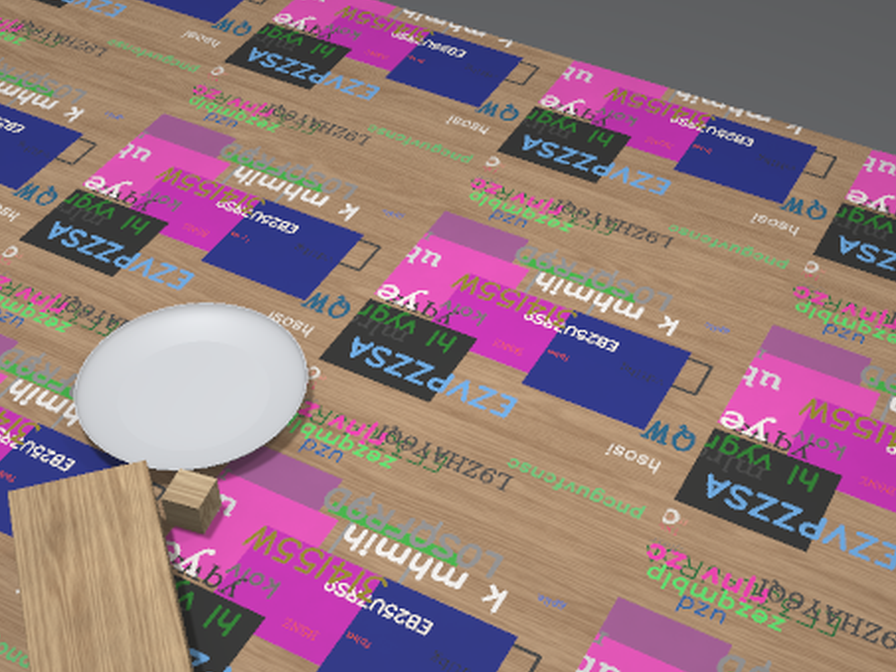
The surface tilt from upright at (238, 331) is 71 degrees.
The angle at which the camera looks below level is 44 degrees.
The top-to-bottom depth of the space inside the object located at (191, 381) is 16 mm.
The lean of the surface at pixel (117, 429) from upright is 75 degrees.
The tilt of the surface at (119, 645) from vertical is 90 degrees.
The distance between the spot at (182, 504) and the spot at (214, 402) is 142 mm.
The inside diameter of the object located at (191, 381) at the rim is 199 mm.
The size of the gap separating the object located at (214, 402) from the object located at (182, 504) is 11 mm.
